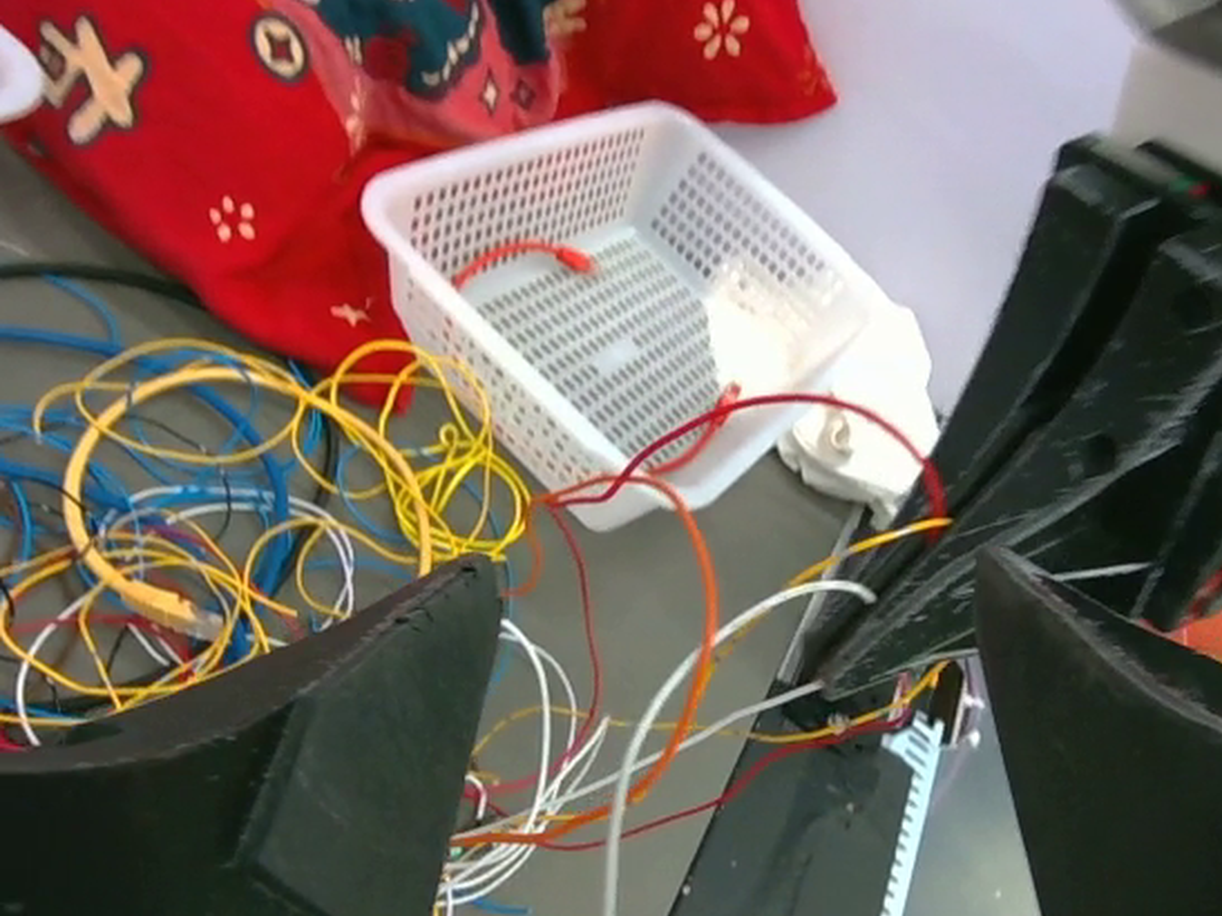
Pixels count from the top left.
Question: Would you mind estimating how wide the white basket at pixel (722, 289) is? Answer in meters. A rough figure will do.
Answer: 0.23 m

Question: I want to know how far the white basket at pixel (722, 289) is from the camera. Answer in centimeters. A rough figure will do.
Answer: 76 cm

